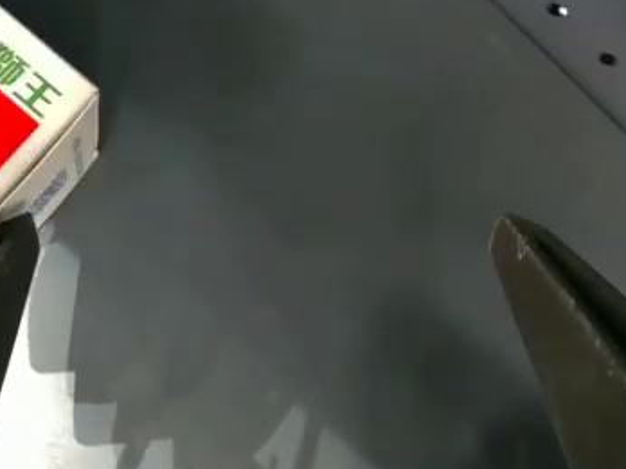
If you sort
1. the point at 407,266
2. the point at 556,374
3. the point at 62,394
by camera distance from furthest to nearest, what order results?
the point at 407,266
the point at 62,394
the point at 556,374

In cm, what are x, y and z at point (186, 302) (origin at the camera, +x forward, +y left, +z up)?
(17.2, 3.8, -2.0)

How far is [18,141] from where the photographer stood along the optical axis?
109 millimetres

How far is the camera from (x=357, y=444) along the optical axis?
0.189m

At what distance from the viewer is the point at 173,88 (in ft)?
0.579

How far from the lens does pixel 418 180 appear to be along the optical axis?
20.7 cm

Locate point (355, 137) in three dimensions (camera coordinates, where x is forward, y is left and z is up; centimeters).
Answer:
(19.9, -1.3, 3.1)

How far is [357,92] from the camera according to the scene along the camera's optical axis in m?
0.200

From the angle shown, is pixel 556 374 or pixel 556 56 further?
pixel 556 56

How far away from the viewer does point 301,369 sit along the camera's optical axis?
0.184m

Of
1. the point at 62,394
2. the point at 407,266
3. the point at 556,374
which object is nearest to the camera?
the point at 556,374

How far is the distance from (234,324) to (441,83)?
0.109m

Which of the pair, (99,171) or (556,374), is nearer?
(556,374)

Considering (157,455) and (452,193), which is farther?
(452,193)

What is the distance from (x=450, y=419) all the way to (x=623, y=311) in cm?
11.6

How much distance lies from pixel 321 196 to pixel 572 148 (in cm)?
10.1

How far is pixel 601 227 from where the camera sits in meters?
0.237

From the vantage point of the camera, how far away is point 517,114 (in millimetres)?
226

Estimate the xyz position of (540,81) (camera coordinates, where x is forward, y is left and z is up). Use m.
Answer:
(0.230, -0.079, 0.054)

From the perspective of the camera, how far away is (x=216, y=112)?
18.1 cm

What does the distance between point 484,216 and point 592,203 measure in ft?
0.154

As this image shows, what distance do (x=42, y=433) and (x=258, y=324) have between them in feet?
0.227

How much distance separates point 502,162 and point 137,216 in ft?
0.425
